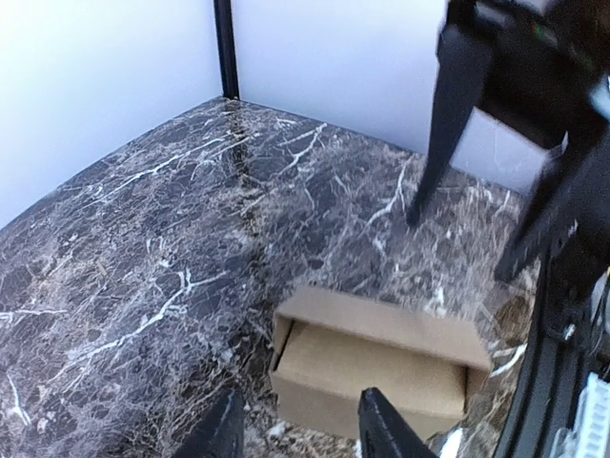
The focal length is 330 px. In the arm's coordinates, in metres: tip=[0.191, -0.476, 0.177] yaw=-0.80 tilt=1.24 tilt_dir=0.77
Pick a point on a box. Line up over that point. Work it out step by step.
Box: pixel (341, 343)
Spot straight below the gripper: below the picture
Error right in the picture ≈ 0.023 m
Error up in the picture ≈ 0.052 m
Picture right, in the arm's axes = (cos(yaw), sin(yaw)) = (cos(-0.80), sin(-0.80)) = (0.697, -0.717)
Picture up, in the arm's axes = (-sin(yaw), cos(yaw)) = (0.717, 0.697)
Move = error right × picture right + error up × picture up = 0.023 × (0.697, -0.717) + 0.052 × (0.717, 0.697) = (0.053, 0.020) m
New position = tip + move = (0.191, -0.476) + (0.053, 0.020) = (0.244, -0.456) m
Length of the move = √(0.053² + 0.020²) = 0.057 m
Lined up before moving (within 0.02 m)? 0.057 ≥ 0.02, so no
